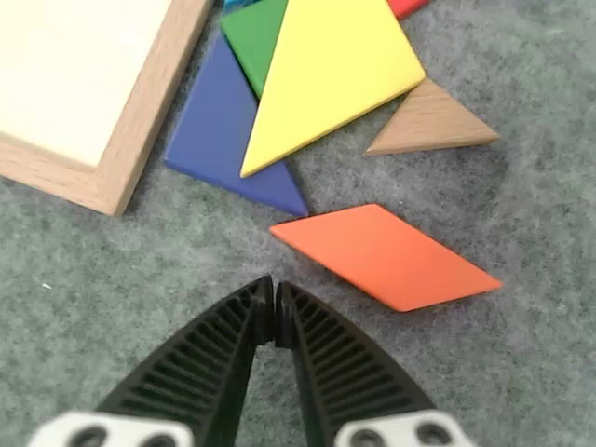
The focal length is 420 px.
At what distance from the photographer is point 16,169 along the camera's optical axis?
12.1 centimetres

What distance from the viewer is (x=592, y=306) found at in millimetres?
142

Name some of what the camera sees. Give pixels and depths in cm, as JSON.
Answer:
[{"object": "dark blue triangle", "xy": [220, 140], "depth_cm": 12.7}, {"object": "large yellow triangle", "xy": [327, 65], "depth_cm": 13.1}, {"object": "orange parallelogram", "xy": [387, 256], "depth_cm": 13.0}, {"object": "plain tan wooden triangle", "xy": [428, 121], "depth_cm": 13.9}]

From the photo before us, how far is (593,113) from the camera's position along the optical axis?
0.147 m

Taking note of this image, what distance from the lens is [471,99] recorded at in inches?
5.70

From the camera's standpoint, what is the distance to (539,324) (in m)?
0.139

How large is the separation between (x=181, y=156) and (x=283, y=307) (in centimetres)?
5.4

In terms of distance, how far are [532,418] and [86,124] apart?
0.553ft

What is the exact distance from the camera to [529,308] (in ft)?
0.458

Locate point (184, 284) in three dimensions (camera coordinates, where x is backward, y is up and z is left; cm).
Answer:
(-13.1, -2.0, 3.3)

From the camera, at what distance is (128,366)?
0.127 meters

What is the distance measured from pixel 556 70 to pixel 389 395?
0.130 metres

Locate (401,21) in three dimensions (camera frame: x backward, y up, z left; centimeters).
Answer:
(-14.6, 6.8, -3.7)

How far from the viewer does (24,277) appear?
0.410 ft

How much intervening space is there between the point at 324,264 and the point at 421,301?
0.032 m
